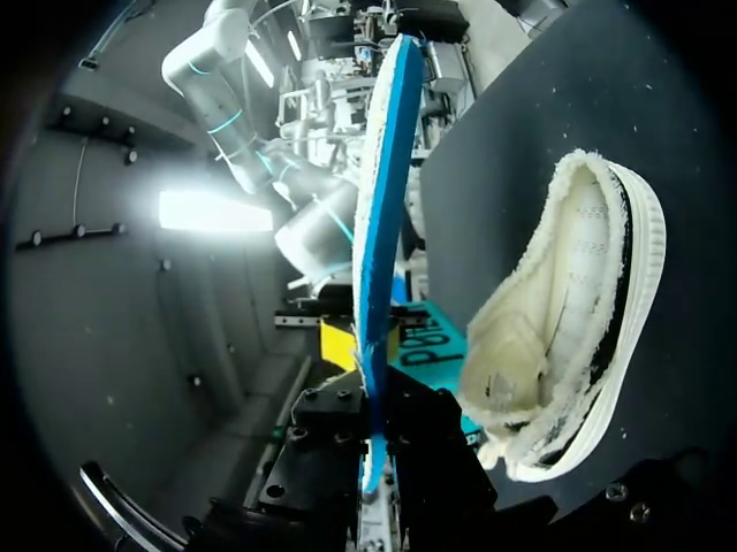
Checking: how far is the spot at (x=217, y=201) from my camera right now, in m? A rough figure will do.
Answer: ~2.0 metres
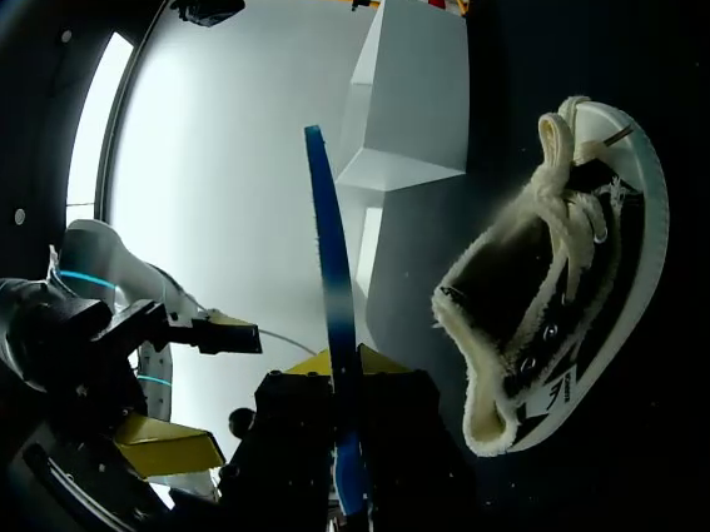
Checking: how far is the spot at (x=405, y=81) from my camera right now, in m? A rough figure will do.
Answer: ~0.3 metres
